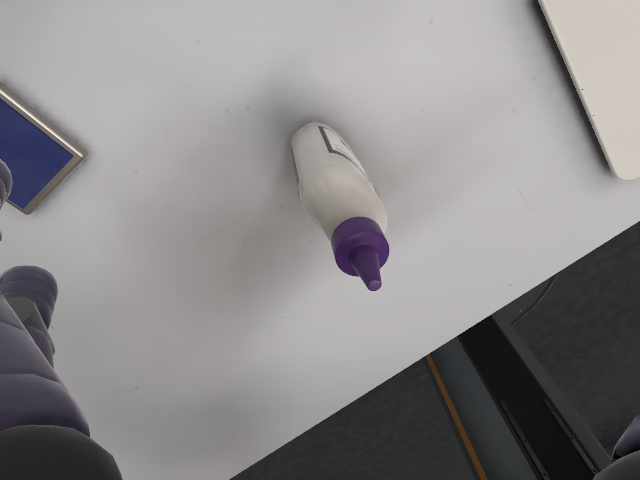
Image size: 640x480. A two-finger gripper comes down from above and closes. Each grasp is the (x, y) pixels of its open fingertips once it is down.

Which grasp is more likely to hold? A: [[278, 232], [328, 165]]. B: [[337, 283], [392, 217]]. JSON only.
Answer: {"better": "B", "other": "misses"}

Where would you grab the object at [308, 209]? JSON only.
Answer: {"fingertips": [[288, 246], [428, 254]]}

